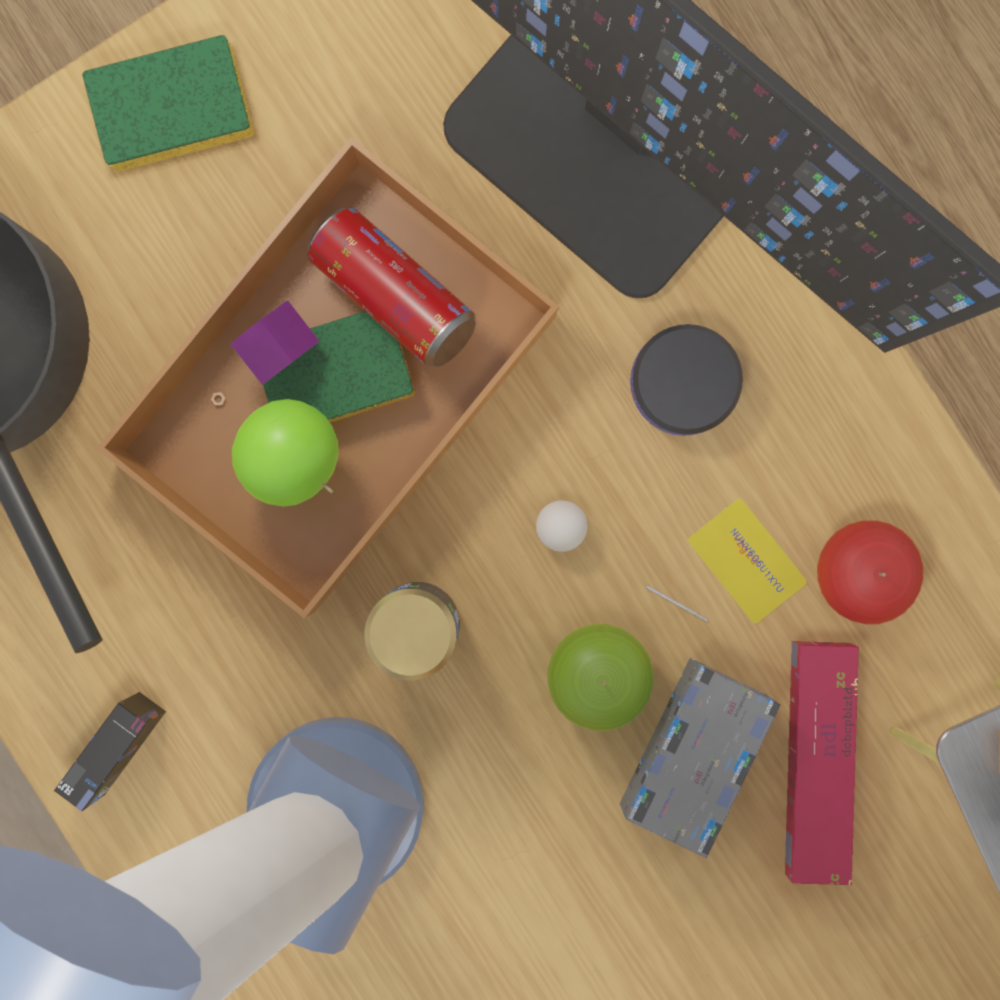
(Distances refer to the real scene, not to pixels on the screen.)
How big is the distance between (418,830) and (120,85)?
0.617m

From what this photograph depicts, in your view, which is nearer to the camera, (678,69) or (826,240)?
(678,69)

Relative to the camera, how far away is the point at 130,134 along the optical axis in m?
1.319

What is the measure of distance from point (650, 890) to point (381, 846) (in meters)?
0.286

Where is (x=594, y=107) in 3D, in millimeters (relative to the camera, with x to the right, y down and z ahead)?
(72, -301, 1314)

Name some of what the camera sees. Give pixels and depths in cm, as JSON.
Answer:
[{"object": "ball", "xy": [561, 526], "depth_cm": 131.0}, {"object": "sponge", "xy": [346, 370], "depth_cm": 131.0}]

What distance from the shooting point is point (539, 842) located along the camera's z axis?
4.427ft

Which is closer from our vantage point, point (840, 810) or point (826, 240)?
point (826, 240)

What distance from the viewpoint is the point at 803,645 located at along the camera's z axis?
4.311 feet

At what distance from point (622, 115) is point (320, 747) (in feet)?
1.635

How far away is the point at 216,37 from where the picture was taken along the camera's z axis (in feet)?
4.328

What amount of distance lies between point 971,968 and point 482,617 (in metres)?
0.474

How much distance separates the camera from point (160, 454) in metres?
1.348

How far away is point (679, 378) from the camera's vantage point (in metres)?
1.316

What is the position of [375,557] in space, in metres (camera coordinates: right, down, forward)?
(-0.098, 0.045, 1.350)

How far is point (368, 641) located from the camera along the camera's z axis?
4.033 ft

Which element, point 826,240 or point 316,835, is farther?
point 826,240

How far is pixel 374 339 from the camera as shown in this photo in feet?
4.298
